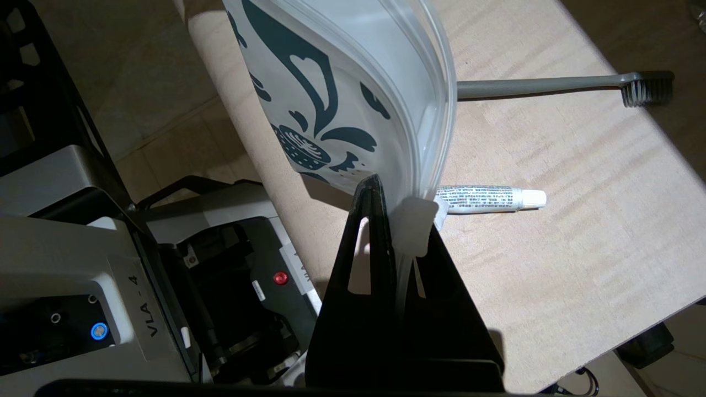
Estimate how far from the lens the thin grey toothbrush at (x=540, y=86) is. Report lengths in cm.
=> Somewhere near 20.1 cm.
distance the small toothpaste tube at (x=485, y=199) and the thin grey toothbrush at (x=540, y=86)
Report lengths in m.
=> I'd say 0.075 m.
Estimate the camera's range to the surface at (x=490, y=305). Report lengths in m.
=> Looks like 0.183 m.
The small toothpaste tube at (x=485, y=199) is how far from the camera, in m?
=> Close to 0.187 m.
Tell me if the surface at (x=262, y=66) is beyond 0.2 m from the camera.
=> No
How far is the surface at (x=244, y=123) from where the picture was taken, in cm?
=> Roughly 22.4 cm from the viewpoint.
